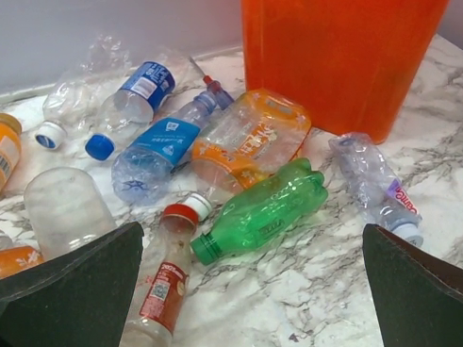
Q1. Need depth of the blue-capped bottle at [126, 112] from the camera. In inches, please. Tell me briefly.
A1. In this image, the depth of the blue-capped bottle at [126, 112] is roughly 19.6 inches.

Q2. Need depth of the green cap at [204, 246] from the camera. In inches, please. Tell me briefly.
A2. In this image, the depth of the green cap at [204, 246] is roughly 14.9 inches.

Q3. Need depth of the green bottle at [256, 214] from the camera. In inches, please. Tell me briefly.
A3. In this image, the depth of the green bottle at [256, 214] is roughly 15.1 inches.

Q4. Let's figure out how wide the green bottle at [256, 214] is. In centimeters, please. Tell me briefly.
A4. The physical width of the green bottle at [256, 214] comes out to 5.8 centimeters.

